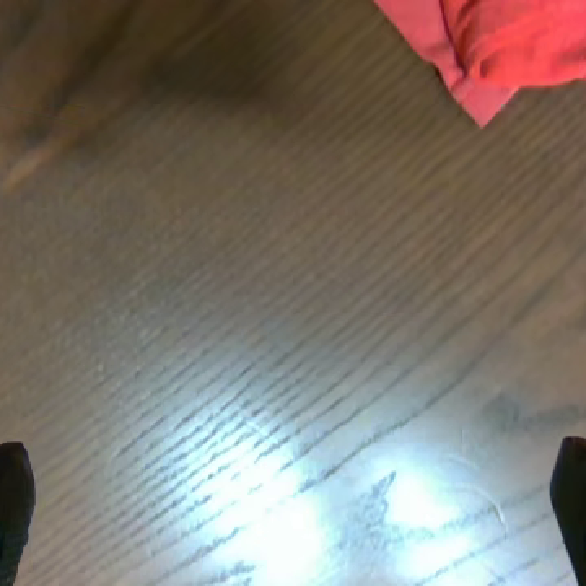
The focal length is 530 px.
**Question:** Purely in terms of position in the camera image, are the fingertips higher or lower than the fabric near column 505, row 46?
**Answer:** The fingertips are lower in the camera image.

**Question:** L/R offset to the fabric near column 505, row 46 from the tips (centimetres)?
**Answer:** Maybe 7.5 centimetres to the right.

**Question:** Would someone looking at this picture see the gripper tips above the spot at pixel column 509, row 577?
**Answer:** Yes.

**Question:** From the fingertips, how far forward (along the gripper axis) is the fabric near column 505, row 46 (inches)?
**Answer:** 5.2 inches in the pointing direction.

